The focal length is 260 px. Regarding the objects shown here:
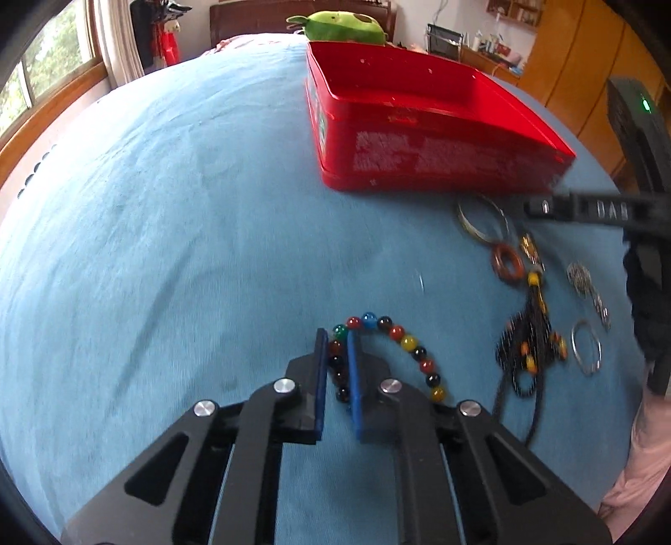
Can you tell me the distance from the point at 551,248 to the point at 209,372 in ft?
0.892

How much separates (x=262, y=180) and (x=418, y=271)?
0.123 meters

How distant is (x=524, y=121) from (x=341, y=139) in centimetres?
26.1

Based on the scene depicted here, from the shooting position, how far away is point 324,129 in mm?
143

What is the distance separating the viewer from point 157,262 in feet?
0.432

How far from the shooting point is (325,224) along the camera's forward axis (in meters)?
0.155

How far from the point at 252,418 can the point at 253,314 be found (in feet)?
0.223

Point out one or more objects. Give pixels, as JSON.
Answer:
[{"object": "brown ring", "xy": [507, 265]}, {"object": "thin silver ring", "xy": [586, 346]}]

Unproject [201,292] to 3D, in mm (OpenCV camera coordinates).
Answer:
(-74, 9, 127)

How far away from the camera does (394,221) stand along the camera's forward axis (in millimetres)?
162

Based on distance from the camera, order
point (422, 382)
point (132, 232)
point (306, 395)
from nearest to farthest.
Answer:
point (306, 395), point (422, 382), point (132, 232)

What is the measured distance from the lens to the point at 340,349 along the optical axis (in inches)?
4.76

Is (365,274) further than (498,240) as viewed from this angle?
No

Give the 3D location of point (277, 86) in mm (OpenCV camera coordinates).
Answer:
(-78, -246, 263)

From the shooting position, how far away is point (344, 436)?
4.00 inches

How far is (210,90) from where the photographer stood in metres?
0.265

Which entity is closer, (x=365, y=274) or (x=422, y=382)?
(x=422, y=382)

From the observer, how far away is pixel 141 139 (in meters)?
0.203
